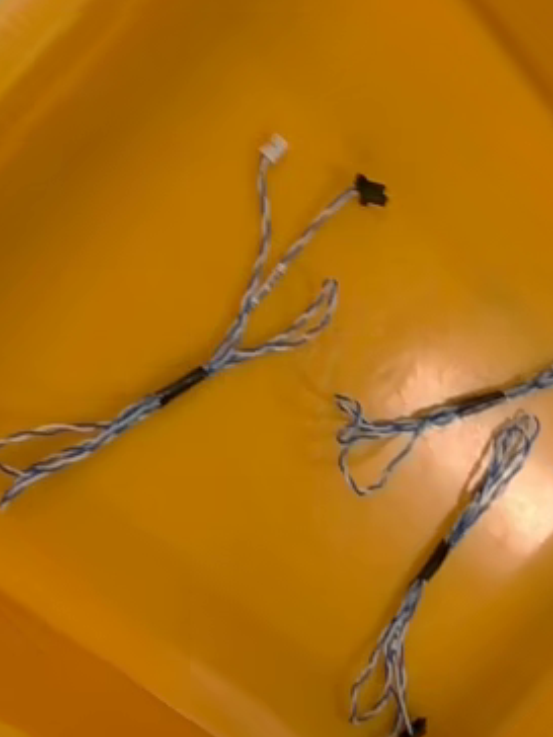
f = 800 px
1. Tell me the distance from the viewpoint to the spot at (179, 713). [millimetres] A rough figure will do. Number only.
304
2. Where along the depth axis is the spot at (381, 96), counting from the camera (millimetres)? A rough figure will do. Number only.
281
3. what depth is the spot at (165, 503) at
[millimetres] A rough figure will do. Number only.
287
4. Let me know the depth of the spot at (290, 110). [millimetres] A rough figure will do. Number only.
274
